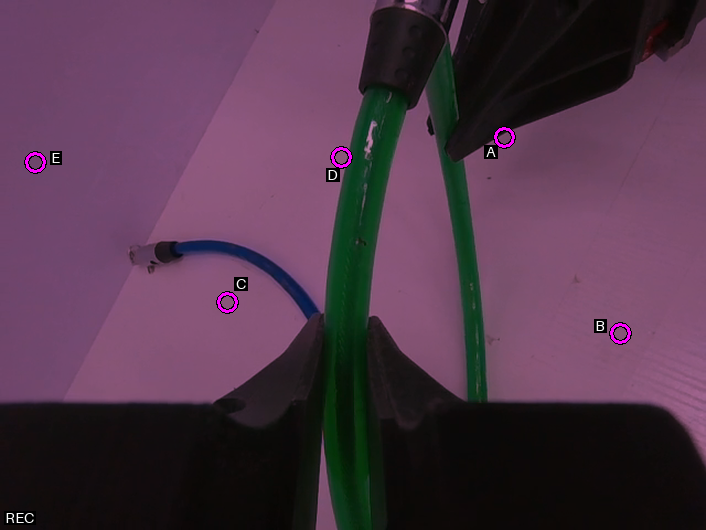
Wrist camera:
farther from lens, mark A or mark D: Mark D
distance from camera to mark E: 42 centimeters
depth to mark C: 41 centimeters
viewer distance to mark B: 23 centimeters
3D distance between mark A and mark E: 44 centimeters
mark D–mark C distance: 17 centimeters
